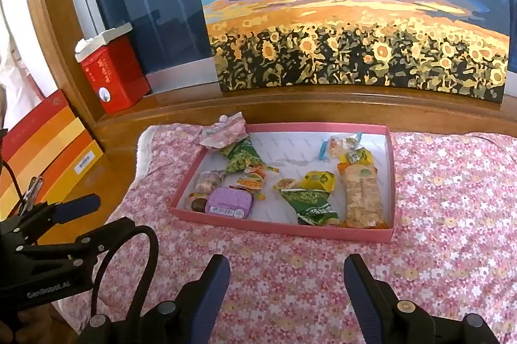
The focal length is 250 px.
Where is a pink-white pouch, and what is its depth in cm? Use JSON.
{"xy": [223, 131], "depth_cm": 33.2}
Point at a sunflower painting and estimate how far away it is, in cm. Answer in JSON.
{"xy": [360, 54], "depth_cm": 31.0}
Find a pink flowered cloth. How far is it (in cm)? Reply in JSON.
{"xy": [468, 247], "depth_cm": 22.4}
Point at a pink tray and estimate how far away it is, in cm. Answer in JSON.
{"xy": [288, 229], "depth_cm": 26.5}
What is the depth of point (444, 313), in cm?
18.5
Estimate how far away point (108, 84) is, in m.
0.46
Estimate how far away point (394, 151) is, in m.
0.33
